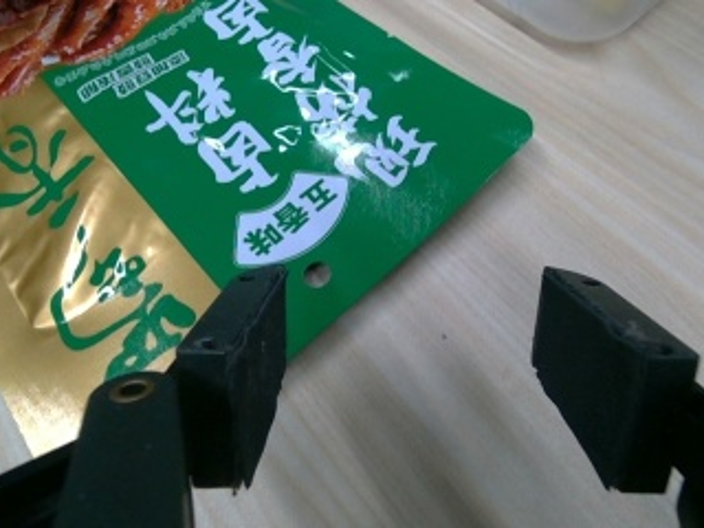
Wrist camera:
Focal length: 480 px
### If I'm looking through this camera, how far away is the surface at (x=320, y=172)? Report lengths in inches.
6 inches.

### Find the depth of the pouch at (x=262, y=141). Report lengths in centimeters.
15 centimeters.

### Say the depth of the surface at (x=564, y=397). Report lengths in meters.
0.09 meters.

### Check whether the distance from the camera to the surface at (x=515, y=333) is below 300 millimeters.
Yes.

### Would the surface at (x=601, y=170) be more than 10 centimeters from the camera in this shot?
Yes.

